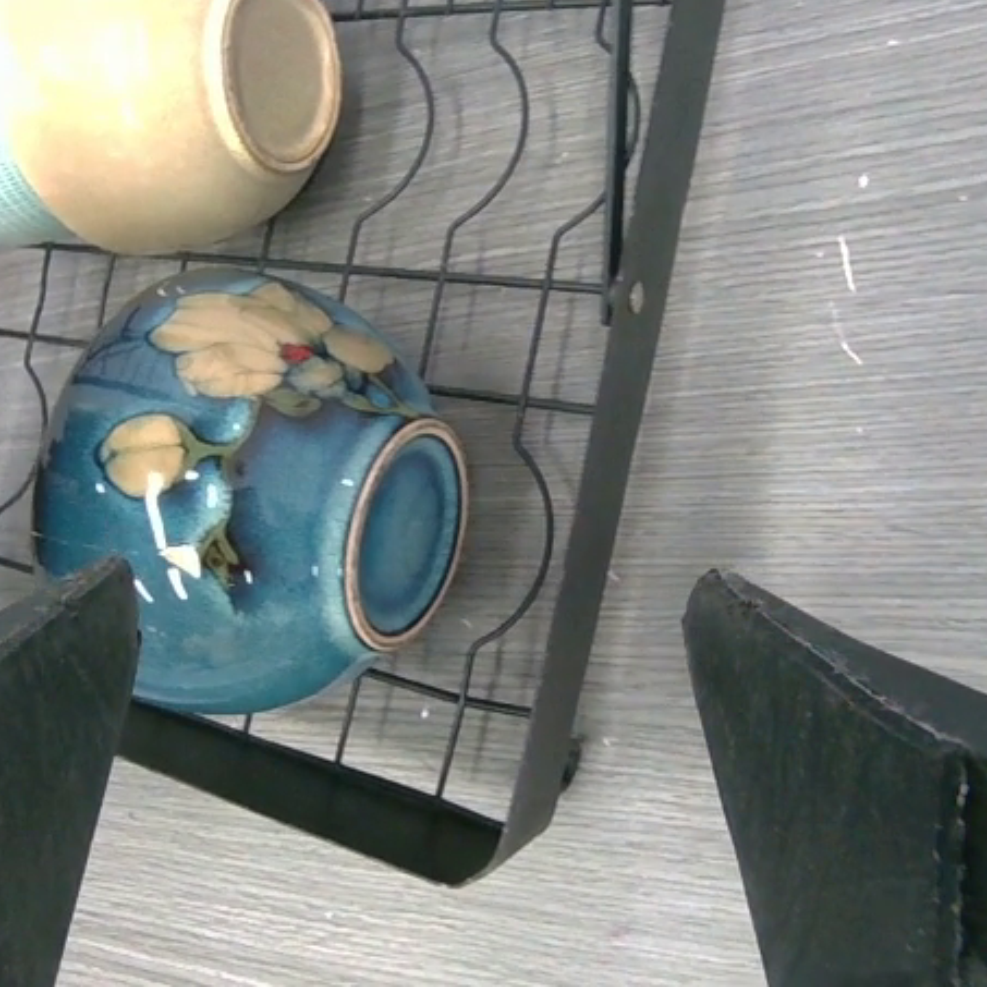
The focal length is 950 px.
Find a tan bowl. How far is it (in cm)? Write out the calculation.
Position in the image: (173, 88)
Edge pixels: (3, 96), (338, 96)
Apparent size = 338 - 3 = 335 px
Physical size ≈ 9.9 cm
Depth = focal length * physical size / apparent size = 950 * 9.9 / 335 = 28.1 cm
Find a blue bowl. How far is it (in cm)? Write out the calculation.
Position in the image: (251, 458)
Edge pixels: (115, 319), (370, 661)
Apparent size = sqrt((370 - 115)^2 + (661 - 319)^2) = 427 px
Physical size ≈ 10.2 cm
Depth = focal length * physical size / apparent size = 950 * 10.2 / 427 = 22.7 cm
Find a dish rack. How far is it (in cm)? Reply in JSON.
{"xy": [482, 223], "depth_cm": 31.8}
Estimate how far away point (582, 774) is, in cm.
28.6
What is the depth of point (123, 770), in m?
0.361
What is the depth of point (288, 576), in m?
0.210
